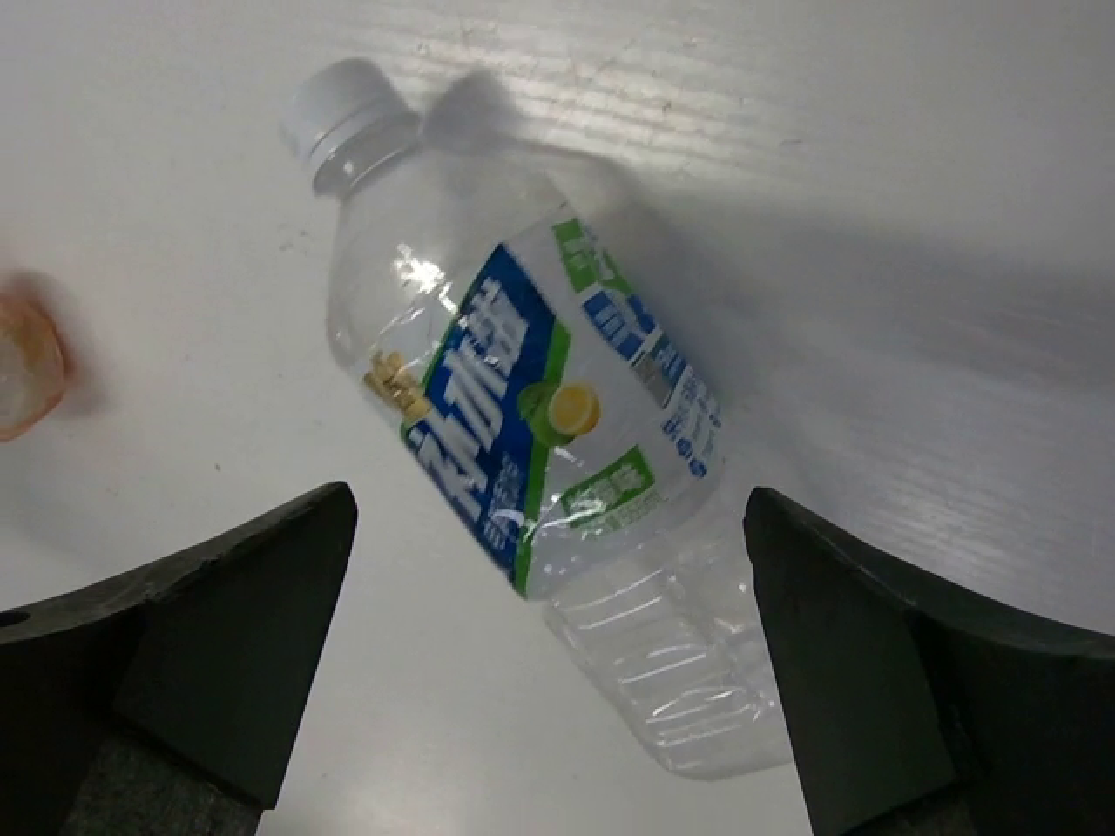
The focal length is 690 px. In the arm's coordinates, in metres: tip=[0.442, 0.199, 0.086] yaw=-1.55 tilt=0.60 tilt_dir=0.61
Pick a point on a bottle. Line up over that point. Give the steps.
Bottle: at (532, 455)
Spot straight below the gripper: (553, 491)
Error right in the image ≈ -0.005 m
Error up in the image ≈ 0.007 m
Image right, in the arm's axes = (cos(yaw), sin(yaw)) = (cos(-1.55), sin(-1.55)) = (0.021, -1.000)
Image up, in the arm's axes = (-sin(yaw), cos(yaw)) = (1.000, 0.021)
Move = error right × image right + error up × image up = -0.005 × (0.021, -1.000) + 0.007 × (1.000, 0.021) = (0.007, 0.005) m
Target = tip + move = (0.442, 0.199) + (0.007, 0.005) = (0.449, 0.204) m
Length of the move = √(0.007² + 0.005²) = 0.009 m
Lined up already (within 0.02 m)? 0.009 < 0.02, so yes
